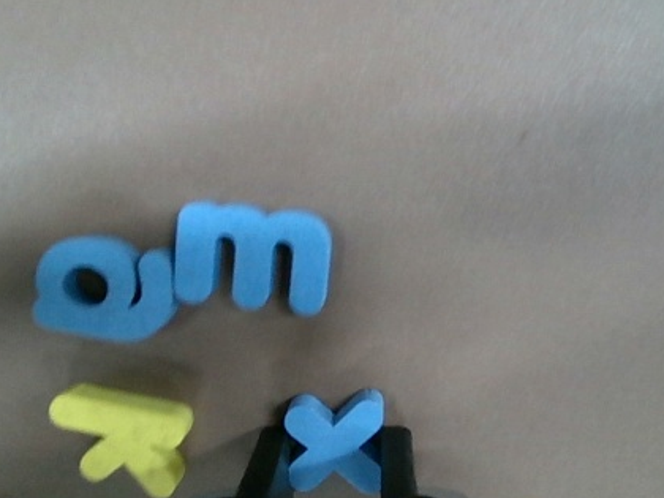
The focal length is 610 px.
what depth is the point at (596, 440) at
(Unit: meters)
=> 0.153
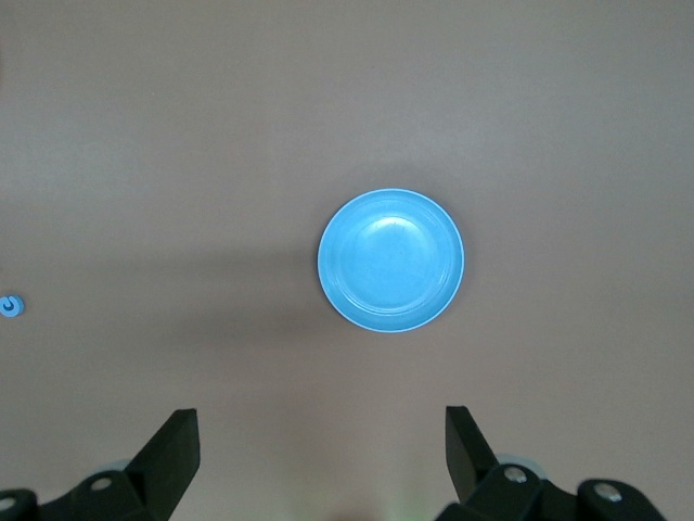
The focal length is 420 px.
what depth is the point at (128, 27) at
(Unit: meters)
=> 0.547
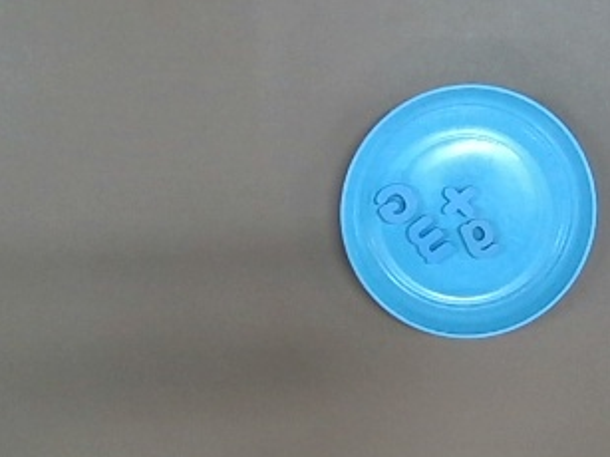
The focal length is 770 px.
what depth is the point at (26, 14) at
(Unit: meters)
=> 0.629
